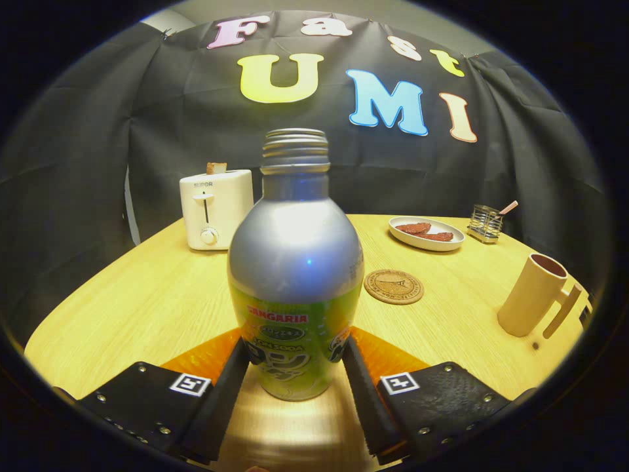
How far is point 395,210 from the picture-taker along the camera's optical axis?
732mm

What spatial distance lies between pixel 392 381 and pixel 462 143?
39.82 inches

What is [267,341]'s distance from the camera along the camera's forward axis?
8.7 centimetres

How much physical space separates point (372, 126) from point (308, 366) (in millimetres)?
754

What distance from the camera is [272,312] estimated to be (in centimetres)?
7.8

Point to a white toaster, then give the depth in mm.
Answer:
(216, 208), 317 mm

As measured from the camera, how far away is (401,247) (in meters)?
0.42

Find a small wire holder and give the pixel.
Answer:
[485, 223]

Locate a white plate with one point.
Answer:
(426, 233)

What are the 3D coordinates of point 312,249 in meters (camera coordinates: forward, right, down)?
(0.076, -0.001, 0.005)

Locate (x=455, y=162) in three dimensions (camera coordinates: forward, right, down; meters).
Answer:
(0.700, 0.591, -0.350)

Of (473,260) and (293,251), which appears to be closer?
(293,251)

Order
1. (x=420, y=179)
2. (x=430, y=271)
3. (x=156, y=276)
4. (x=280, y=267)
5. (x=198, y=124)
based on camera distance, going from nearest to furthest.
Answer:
1. (x=280, y=267)
2. (x=156, y=276)
3. (x=430, y=271)
4. (x=198, y=124)
5. (x=420, y=179)

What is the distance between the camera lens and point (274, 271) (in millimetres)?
74

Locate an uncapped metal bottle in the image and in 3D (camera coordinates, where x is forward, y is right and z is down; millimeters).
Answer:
(295, 262), at (74, -6, 11)

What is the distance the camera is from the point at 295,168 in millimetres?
78

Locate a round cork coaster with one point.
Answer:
(393, 286)

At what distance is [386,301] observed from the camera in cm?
24.9

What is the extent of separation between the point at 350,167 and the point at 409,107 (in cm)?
39.2

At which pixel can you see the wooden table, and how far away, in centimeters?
[146,308], 19.0 centimeters

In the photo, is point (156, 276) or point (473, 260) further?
point (473, 260)

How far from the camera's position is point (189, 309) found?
20.4 centimetres

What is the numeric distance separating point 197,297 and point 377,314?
22.1 cm
